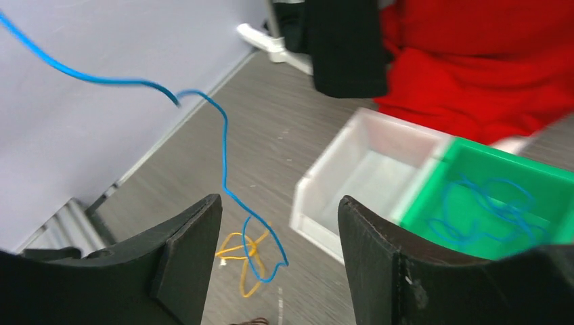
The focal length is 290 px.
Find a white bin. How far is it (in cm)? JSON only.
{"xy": [376, 164], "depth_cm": 42.4}
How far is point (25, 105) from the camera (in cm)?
51.3
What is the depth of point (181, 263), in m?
0.093
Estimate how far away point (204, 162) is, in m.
0.553
